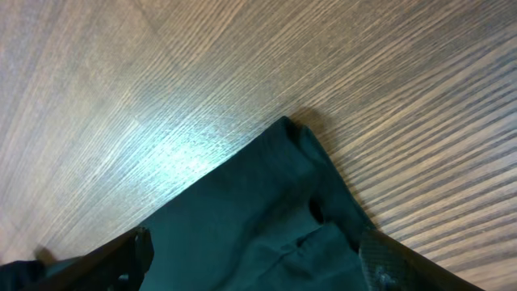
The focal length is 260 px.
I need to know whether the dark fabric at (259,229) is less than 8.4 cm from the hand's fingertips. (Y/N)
N

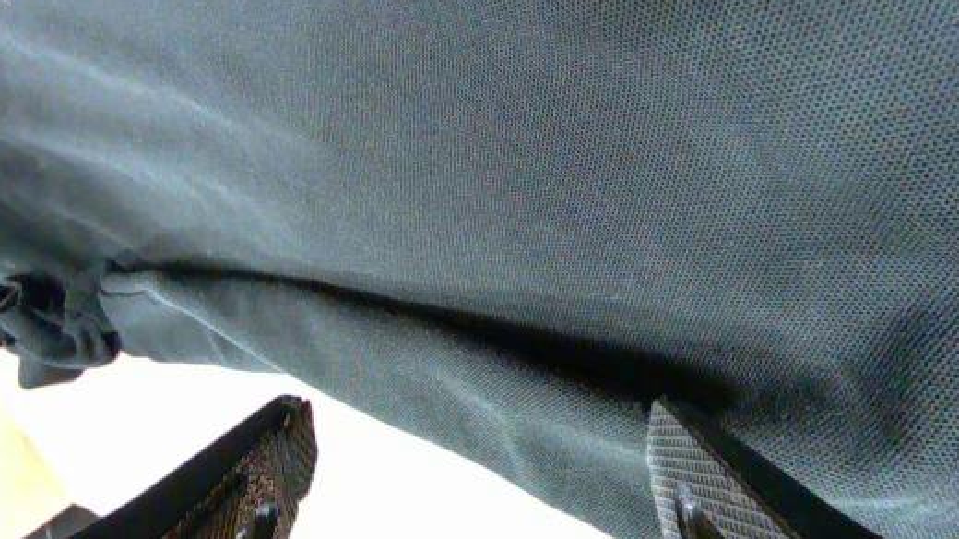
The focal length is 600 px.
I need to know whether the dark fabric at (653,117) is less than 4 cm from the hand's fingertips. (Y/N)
N

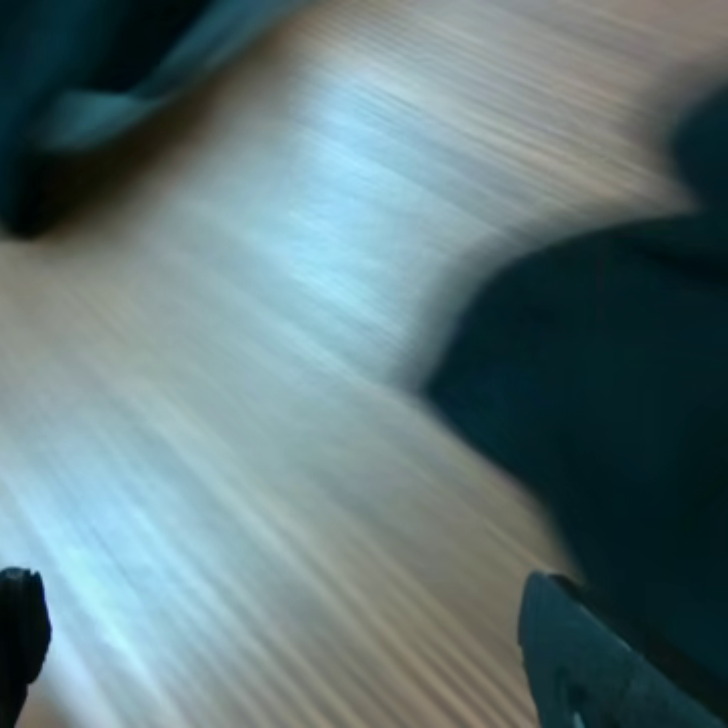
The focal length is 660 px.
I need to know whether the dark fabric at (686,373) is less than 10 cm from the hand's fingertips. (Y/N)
N

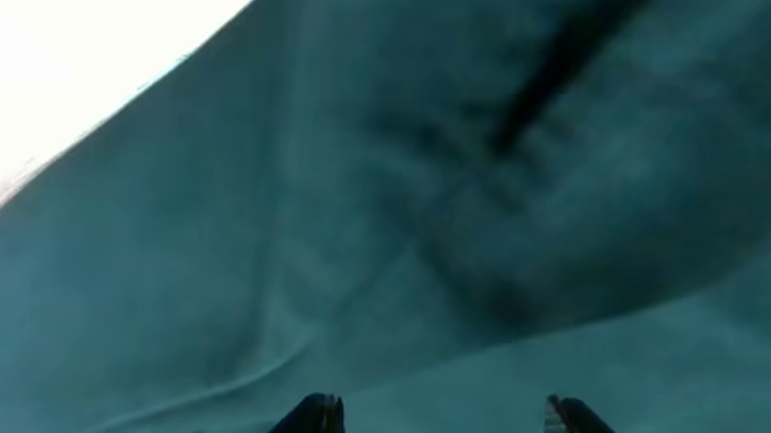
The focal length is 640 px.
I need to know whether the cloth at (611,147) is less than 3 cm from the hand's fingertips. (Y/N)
N

